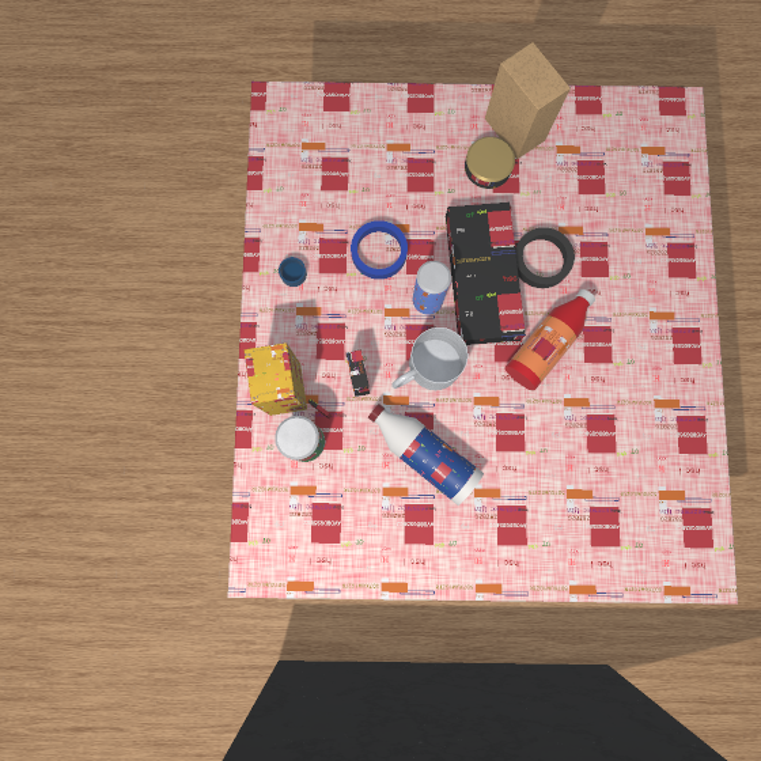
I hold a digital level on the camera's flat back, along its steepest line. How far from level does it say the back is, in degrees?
9
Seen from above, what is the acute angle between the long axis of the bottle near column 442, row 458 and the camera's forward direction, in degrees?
52
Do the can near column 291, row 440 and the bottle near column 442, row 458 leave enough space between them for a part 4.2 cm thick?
Yes.
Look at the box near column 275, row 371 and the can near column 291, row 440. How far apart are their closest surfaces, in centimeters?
2.1
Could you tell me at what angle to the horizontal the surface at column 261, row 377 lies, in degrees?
0
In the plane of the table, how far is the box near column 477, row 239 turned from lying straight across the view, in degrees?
85
